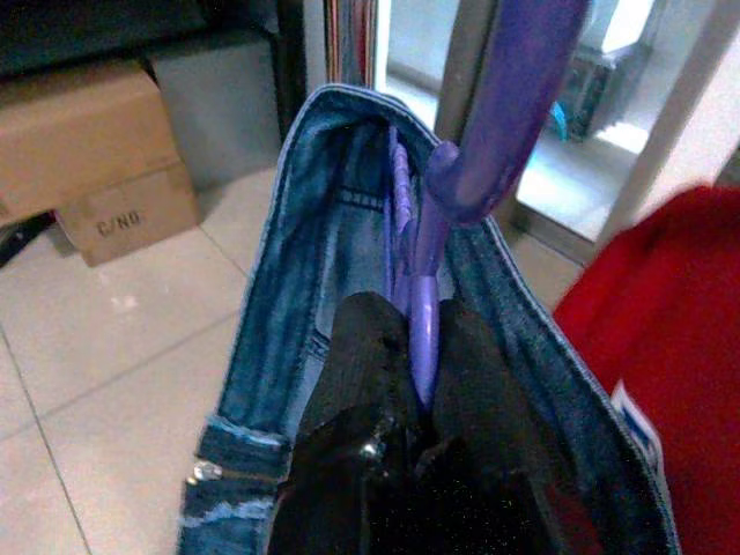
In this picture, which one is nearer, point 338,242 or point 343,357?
point 343,357

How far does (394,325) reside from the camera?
0.08 m

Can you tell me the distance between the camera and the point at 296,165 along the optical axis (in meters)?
0.16

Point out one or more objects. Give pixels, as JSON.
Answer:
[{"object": "purple hanger", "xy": [463, 186]}]

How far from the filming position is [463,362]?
0.230ft

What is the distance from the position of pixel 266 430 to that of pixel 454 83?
972mm

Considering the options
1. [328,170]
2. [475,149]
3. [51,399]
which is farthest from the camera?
[51,399]

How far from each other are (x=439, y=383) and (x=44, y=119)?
111.6cm

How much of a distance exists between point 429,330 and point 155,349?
1.04 meters

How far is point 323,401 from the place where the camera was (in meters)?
0.07

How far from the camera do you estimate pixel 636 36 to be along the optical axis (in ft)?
3.10

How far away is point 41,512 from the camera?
783 millimetres

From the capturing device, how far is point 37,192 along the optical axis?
976 millimetres

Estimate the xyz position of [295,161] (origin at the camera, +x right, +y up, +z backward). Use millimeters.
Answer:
(-26, 38, -161)

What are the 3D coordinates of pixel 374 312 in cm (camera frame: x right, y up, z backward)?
(0.1, -0.7, -7.7)

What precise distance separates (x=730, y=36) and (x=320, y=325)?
0.95m

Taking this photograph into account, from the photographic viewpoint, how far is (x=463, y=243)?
0.14m

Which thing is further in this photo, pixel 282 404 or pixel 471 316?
pixel 282 404
